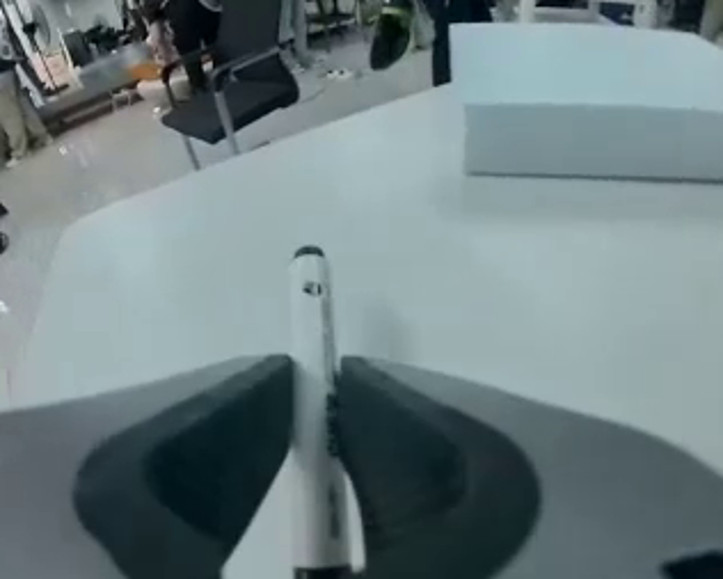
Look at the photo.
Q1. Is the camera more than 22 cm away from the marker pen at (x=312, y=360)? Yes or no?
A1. no

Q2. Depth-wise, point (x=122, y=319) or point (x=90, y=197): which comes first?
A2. point (x=122, y=319)

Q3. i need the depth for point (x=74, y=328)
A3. 19.6 cm

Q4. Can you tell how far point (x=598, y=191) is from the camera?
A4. 22.2 cm

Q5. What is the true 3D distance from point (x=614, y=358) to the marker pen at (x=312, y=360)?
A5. 14.0 cm

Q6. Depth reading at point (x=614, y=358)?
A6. 15.3 cm

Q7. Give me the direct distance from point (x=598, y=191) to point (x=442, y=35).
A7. 148.3 cm

